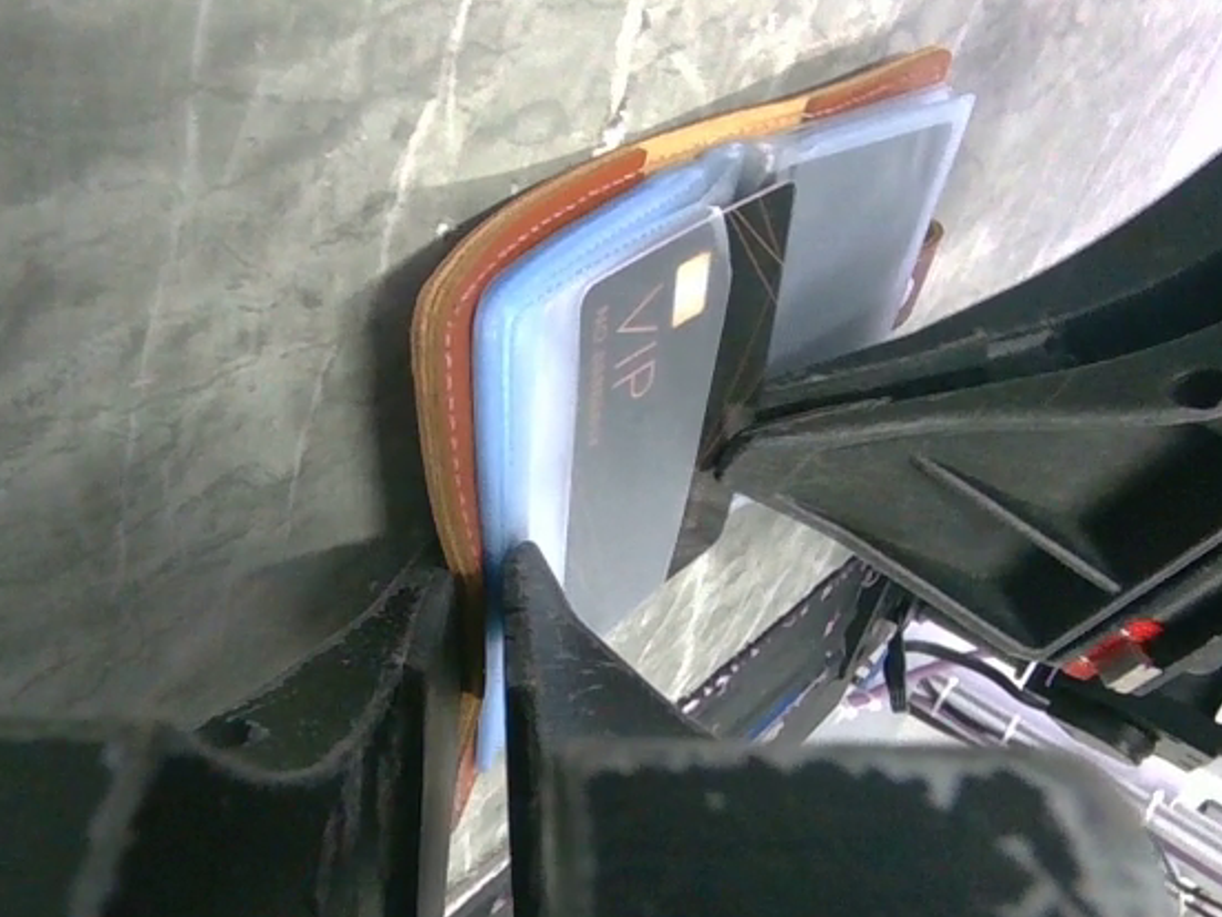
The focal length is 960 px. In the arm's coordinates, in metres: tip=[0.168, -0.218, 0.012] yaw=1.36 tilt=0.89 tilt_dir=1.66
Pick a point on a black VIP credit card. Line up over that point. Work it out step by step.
Black VIP credit card: pixel (654, 308)
Spot straight below the gripper: (447, 530)
Offset right in the image ≈ 0.031 m
Offset up in the image ≈ 0.033 m
Image right, in the arm's axes = (cos(yaw), sin(yaw)) = (cos(1.36), sin(1.36)) = (0.209, 0.978)
Image up, in the arm's axes = (-sin(yaw), cos(yaw)) = (-0.978, 0.209)
Move = offset right * image right + offset up * image up = 0.031 * (0.209, 0.978) + 0.033 * (-0.978, 0.209) = (-0.026, 0.037) m
Target = tip + move = (0.168, -0.218) + (-0.026, 0.037) = (0.142, -0.181) m
Length of the move = sqrt((-0.026)^2 + 0.037^2) = 0.045 m
Lined up before moving (within 0.02 m)? 0.045 >= 0.02, so no
